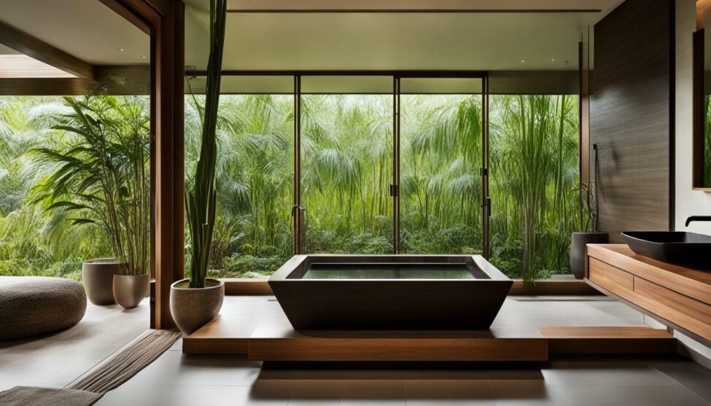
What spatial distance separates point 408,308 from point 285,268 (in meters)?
0.97

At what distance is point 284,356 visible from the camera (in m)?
3.35

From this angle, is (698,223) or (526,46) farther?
(526,46)

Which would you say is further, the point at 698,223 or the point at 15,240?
the point at 698,223

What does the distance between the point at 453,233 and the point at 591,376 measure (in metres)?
2.75

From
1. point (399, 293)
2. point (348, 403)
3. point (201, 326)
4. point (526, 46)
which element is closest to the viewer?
point (348, 403)

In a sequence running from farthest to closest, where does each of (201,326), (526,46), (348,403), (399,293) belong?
(526,46)
(201,326)
(399,293)
(348,403)

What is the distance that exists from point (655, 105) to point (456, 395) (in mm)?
2707

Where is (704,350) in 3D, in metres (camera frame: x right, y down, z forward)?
(2.30, 0.98, 3.31)

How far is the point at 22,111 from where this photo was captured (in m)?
2.90

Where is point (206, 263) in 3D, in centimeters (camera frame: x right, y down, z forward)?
(-117, 48, 400)

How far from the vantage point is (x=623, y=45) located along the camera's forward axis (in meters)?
4.40

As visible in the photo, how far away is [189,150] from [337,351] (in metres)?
2.66

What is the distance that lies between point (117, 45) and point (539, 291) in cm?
462

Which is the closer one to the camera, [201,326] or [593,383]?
[593,383]

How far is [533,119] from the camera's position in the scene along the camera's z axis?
551cm

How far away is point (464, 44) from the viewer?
525cm

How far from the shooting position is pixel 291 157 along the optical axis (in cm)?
588

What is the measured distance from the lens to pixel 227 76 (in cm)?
586

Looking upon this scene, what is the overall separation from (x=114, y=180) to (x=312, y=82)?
2.70 metres

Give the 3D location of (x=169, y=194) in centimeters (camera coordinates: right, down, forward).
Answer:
(-157, -7, 432)

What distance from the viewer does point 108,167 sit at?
389 cm

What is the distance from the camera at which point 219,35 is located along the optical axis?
12.9 feet
